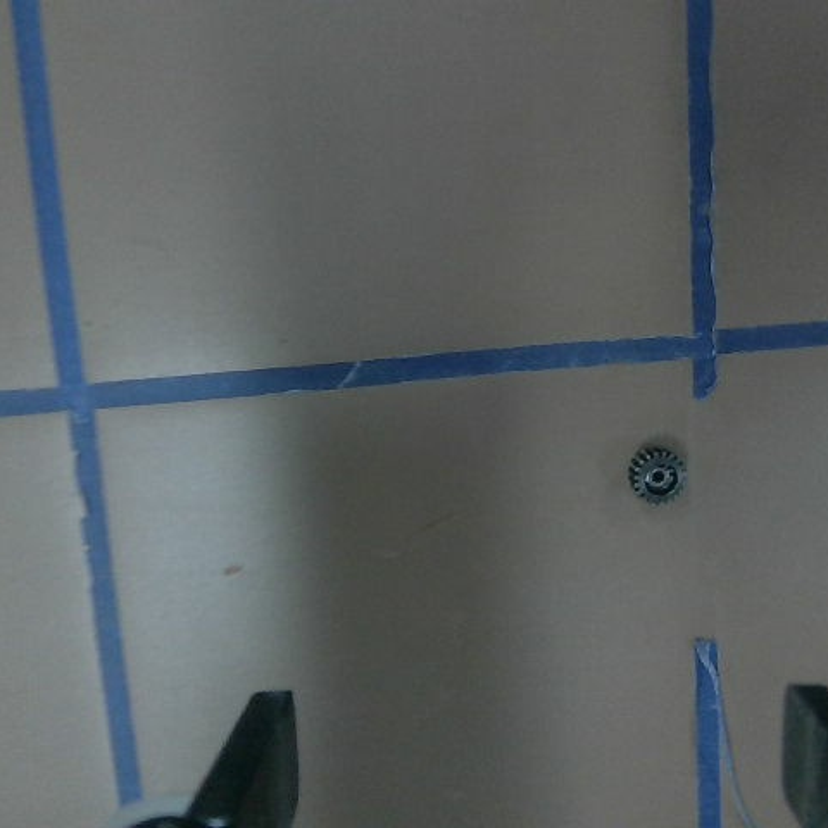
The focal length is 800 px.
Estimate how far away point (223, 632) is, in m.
0.324
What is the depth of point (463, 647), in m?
0.332
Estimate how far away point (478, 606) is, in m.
0.329
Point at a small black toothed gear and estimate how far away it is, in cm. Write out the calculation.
Location: (658, 470)
Edge pixels: (628, 476), (685, 476)
Size in pixels = 685 − 628 = 57 px
True size ≈ 2.3 cm
Depth = focal length × true size ÷ size in pixels = 800 × 2.3 ÷ 57 = 32.3 cm
